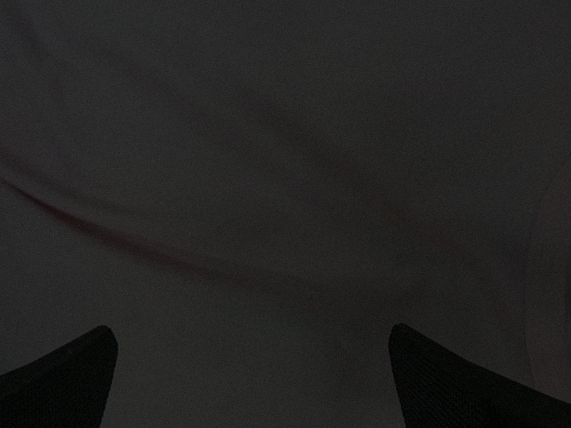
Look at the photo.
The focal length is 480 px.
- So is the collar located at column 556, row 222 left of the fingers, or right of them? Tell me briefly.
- Looks like right.
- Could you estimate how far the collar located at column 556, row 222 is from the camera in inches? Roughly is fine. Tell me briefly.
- Roughly 7 inches.
